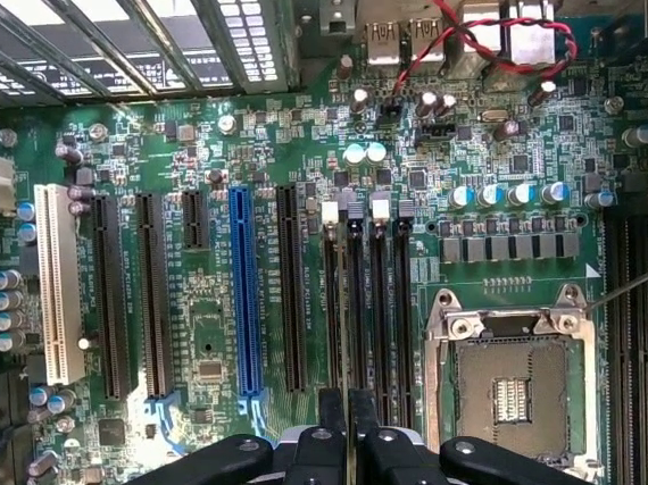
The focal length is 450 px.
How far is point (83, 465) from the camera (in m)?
0.21
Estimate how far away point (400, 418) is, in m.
0.20
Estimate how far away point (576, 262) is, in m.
0.20
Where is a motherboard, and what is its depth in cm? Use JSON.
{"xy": [225, 258], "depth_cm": 20.4}
